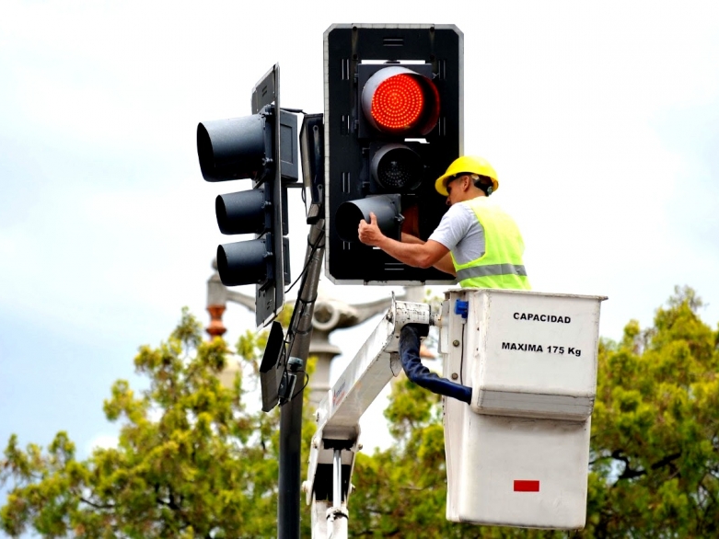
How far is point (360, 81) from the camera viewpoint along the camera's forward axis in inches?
590

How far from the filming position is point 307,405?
50.4 m

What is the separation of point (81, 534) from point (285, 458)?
26205mm

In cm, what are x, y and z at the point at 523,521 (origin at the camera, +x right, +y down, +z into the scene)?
(74, 115, 1424)

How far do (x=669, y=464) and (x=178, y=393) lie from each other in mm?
8806

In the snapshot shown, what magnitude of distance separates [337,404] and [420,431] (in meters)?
25.8

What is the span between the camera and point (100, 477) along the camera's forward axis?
44309 mm

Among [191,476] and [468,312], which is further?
[191,476]

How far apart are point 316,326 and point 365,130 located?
4518 centimetres

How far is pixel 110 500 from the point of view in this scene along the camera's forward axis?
44746 mm

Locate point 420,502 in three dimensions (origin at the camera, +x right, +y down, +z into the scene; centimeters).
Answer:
(80, 309, 4153)

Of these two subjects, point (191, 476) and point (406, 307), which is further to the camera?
point (191, 476)

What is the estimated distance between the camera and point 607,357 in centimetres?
4444

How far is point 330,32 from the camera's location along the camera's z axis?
50.2 ft

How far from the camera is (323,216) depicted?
16.5 m

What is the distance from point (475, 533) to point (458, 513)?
27055mm

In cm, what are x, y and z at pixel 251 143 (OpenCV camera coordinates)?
(-53, -62, 1534)

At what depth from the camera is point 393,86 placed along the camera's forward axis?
1479 centimetres

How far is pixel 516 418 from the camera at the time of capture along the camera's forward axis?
1424cm

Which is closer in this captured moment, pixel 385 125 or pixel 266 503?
pixel 385 125

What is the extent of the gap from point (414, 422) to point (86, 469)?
15.6ft
